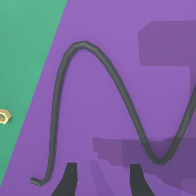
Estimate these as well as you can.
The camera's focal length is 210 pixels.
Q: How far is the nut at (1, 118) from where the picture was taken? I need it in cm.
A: 21.4 cm
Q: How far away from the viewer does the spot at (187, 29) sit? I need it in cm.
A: 15.6 cm
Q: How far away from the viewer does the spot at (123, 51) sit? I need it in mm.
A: 170 mm
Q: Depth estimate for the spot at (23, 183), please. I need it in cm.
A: 25.6 cm
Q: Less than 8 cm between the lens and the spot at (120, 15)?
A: No
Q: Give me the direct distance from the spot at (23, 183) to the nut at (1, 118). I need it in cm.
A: 9.4 cm
